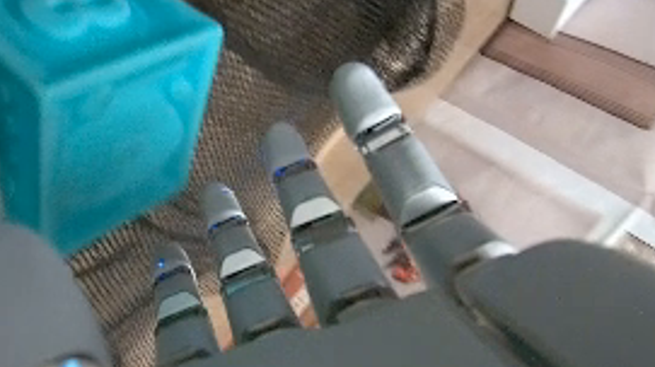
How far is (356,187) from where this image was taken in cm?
57.6

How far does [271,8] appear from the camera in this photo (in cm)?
22.7

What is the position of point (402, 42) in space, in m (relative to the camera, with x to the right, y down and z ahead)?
(0.036, -0.070, 0.319)

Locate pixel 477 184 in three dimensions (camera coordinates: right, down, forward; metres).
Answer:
(0.131, 0.002, 0.584)

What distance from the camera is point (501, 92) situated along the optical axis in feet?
1.979

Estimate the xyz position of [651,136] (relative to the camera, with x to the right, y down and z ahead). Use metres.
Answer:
(0.259, -0.036, 0.569)

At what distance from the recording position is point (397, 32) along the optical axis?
30.9cm

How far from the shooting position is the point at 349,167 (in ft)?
1.699

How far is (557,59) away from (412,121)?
13.5 centimetres

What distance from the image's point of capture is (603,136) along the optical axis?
1.888 feet

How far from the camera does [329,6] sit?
25.5 cm

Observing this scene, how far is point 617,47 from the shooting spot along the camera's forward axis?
595 millimetres

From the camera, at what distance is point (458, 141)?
0.597m
